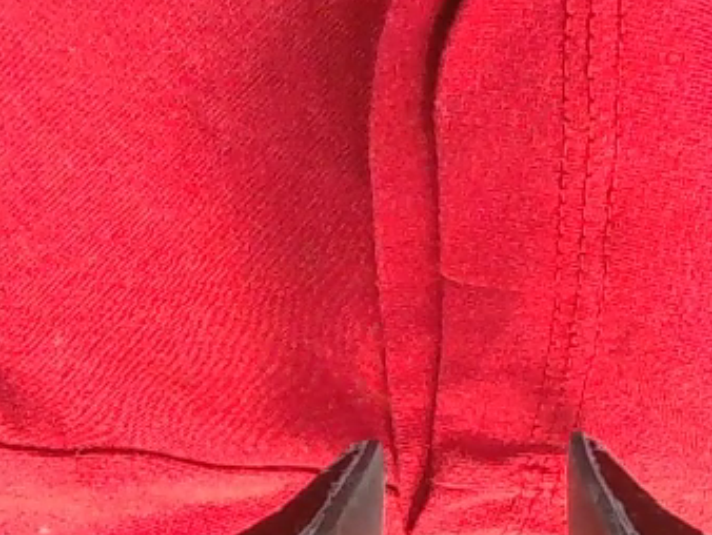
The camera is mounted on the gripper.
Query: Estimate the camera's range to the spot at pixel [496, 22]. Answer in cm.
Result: 12.6 cm.
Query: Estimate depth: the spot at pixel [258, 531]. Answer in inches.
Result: 4.0 in.
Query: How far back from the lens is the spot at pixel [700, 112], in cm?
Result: 13.1 cm.
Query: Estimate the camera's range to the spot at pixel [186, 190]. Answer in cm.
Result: 13.7 cm.
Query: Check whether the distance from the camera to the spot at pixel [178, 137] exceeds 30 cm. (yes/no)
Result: No.
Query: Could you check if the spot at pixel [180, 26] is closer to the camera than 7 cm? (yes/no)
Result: No.
